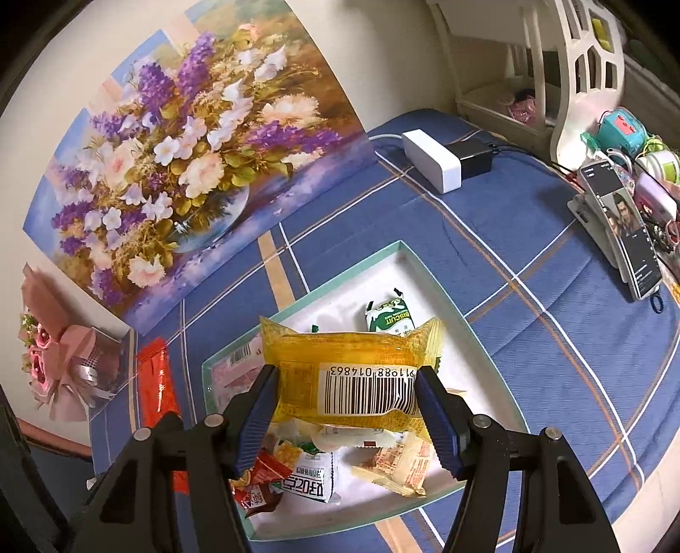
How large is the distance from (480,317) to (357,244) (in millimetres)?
172

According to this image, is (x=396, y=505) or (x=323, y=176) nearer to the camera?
(x=396, y=505)

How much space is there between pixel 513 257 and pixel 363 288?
17.3 centimetres

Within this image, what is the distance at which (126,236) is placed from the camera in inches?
12.36

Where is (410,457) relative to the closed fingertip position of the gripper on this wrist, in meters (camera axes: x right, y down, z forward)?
(0.047, 0.078, 0.032)

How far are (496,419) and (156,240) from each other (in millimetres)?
512

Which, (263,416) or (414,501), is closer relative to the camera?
(263,416)

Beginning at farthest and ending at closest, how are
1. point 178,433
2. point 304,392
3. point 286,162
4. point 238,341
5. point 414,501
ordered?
point 286,162, point 238,341, point 414,501, point 304,392, point 178,433

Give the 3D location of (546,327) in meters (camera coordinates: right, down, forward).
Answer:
(0.194, 0.027, 0.195)

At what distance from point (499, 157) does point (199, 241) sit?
49.2 cm

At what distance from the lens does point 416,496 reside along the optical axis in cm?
15.8

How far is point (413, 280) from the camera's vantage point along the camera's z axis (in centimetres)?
26.9

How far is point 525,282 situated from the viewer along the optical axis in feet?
0.726

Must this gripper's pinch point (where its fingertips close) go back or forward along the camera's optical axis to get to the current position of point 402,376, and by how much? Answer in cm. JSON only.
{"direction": "back", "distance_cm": 2.1}

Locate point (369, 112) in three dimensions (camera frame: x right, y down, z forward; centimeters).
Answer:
(5.1, -36.5, 41.6)

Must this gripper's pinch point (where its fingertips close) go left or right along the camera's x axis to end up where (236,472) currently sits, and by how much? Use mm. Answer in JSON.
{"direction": "left", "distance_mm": 32}

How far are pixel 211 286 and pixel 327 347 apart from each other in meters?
0.370

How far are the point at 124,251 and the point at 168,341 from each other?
186mm

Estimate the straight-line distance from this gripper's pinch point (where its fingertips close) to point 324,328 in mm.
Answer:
160

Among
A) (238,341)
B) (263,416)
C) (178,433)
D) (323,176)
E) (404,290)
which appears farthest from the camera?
(323,176)

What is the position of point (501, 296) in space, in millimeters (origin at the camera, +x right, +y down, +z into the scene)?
(156, -3, 227)

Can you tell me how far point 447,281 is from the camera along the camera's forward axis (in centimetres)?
25.7

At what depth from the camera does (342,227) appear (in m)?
0.347

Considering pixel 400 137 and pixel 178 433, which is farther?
pixel 400 137

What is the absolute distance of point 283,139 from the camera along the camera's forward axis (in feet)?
1.049

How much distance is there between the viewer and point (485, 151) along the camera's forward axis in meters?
0.271

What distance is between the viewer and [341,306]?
29.1cm
